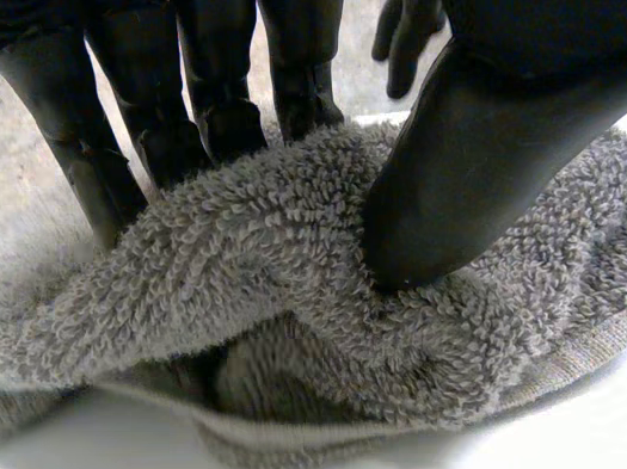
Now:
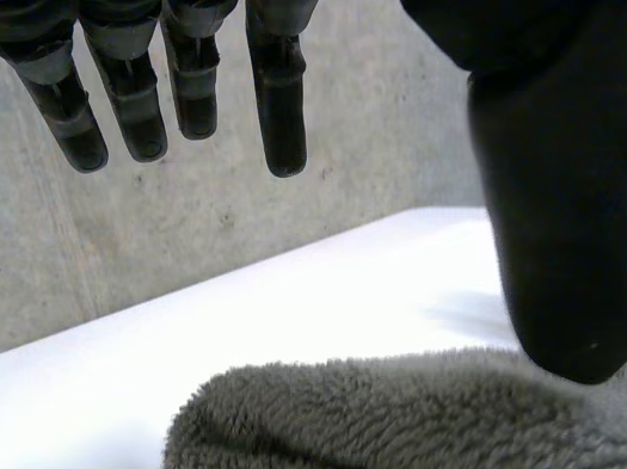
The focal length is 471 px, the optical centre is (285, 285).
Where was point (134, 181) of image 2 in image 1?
out of view
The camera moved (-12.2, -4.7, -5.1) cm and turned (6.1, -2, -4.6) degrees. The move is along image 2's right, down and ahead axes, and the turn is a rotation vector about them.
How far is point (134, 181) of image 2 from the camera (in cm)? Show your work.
In image 1: out of view, so can't triangulate
Estimated depth ≈ 57.6 cm
